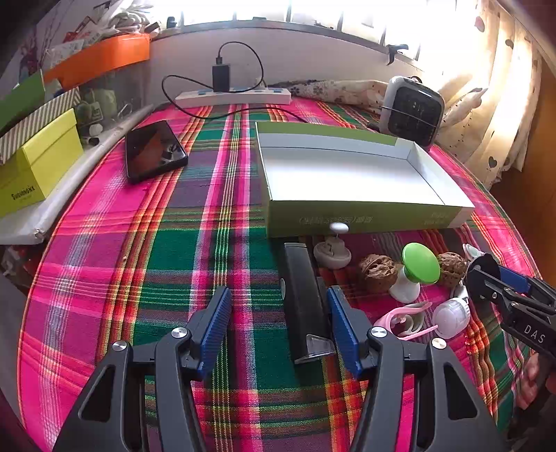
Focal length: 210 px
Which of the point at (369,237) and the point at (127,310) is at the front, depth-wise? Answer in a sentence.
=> Between the point at (127,310) and the point at (369,237), the nearer to the camera turns out to be the point at (127,310).
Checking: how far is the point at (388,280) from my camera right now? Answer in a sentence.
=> The point at (388,280) has a depth from the camera of 11.9 cm.
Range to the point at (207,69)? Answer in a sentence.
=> In camera coordinates, the point at (207,69) has a depth of 41.0 cm.
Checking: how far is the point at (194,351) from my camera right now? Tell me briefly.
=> The point at (194,351) sits 6.9 cm from the camera.
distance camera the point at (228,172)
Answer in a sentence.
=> The point at (228,172) has a depth from the camera of 21.0 cm.
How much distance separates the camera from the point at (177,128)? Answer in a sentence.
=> The distance between the lens and the point at (177,128) is 28.6 cm.
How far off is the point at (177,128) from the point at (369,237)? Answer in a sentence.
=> Measured point to point, the point at (369,237) and the point at (177,128) are 31.8 cm apart.
